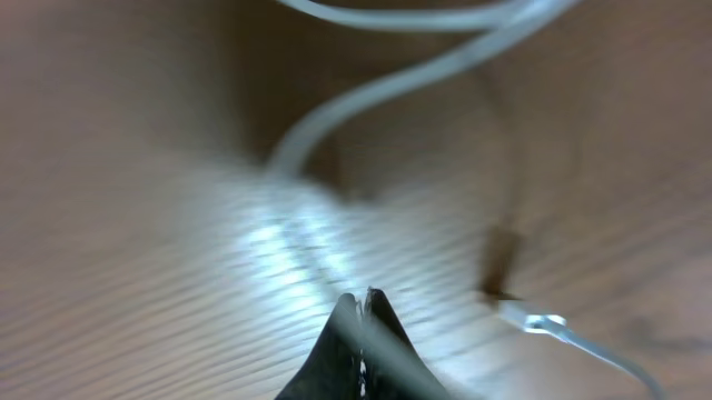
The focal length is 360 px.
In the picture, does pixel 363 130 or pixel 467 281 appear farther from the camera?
pixel 467 281

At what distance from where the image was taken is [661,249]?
0.138 meters

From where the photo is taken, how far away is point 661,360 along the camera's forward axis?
0.161 meters

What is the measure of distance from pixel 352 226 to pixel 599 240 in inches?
3.67

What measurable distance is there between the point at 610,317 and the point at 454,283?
72 mm

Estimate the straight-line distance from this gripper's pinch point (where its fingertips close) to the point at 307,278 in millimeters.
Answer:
41

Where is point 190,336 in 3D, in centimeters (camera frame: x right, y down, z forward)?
(-6.2, 5.3, 13.8)

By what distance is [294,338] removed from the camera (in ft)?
0.465

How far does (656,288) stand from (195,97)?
186 millimetres

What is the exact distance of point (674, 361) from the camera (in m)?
0.162

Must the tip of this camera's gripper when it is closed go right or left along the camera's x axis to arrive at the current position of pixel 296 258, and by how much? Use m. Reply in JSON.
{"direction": "left", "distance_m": 0.020}

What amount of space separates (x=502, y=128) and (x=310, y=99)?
0.061m

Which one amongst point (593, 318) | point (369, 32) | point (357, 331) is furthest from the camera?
point (593, 318)

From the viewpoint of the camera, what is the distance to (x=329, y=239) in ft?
0.414

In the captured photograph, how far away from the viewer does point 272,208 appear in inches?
4.74

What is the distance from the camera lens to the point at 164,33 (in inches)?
3.90

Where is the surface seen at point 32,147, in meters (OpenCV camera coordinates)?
(-0.097, -0.016, 0.108)

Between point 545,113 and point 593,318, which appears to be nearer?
point 545,113

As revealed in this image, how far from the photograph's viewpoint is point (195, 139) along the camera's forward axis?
11.0 centimetres

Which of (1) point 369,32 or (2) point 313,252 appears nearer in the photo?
(1) point 369,32

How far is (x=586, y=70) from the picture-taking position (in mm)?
110

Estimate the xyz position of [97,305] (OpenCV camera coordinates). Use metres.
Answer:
(-0.093, 0.039, 0.131)

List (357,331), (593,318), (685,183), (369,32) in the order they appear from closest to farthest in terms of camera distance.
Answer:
(357,331) → (369,32) → (685,183) → (593,318)

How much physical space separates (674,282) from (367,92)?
0.479 ft

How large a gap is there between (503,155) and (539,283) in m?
0.057

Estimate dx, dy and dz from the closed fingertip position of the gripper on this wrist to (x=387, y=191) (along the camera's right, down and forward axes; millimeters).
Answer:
(12, -37, 26)

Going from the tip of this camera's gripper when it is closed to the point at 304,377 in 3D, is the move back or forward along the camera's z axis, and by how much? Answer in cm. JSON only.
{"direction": "back", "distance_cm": 3.3}
